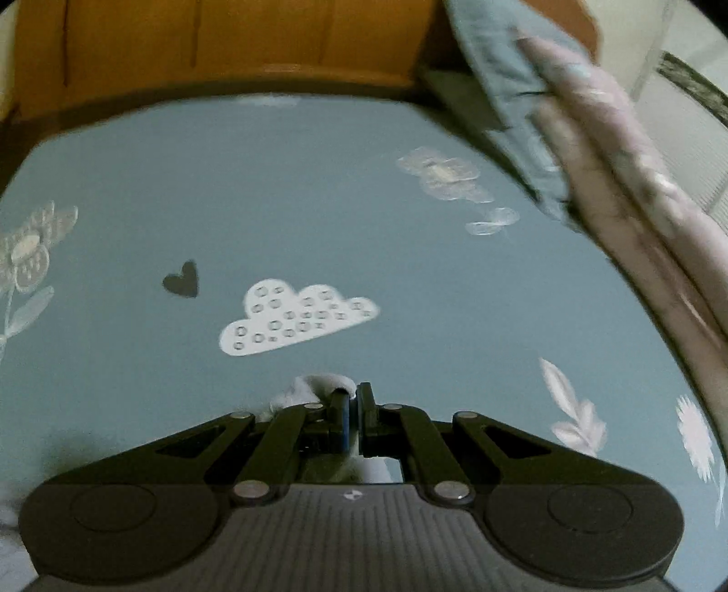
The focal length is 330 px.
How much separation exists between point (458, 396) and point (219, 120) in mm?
537

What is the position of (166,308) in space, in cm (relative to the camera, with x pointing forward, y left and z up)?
(25.4, 15.3, 0.5)

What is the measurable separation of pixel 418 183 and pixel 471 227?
104mm

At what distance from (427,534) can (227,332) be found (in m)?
0.236

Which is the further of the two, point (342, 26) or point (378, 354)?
point (342, 26)

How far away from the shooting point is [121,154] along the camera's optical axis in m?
0.375

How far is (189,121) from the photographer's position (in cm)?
45.8

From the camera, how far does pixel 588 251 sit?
18.69 inches

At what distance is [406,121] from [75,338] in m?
0.669

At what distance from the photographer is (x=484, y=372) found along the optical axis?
0.926 feet

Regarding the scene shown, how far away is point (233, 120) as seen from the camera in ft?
1.566

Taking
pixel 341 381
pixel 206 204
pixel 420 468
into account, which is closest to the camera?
pixel 420 468

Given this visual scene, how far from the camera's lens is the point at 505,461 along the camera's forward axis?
0.064m

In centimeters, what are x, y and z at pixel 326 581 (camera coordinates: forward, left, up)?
(3.7, 0.3, -3.8)

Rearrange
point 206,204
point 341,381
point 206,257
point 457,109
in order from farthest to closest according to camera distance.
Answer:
point 457,109 → point 206,204 → point 206,257 → point 341,381

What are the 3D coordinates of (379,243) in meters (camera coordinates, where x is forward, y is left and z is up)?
(0.355, -0.030, 0.075)

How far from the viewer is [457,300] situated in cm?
32.8

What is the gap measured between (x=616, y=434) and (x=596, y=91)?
59.7 cm

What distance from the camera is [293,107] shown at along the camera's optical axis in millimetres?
547

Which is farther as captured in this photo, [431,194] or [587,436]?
[431,194]

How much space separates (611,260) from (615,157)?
0.194m

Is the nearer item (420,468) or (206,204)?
(420,468)

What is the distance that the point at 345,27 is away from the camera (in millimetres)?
506
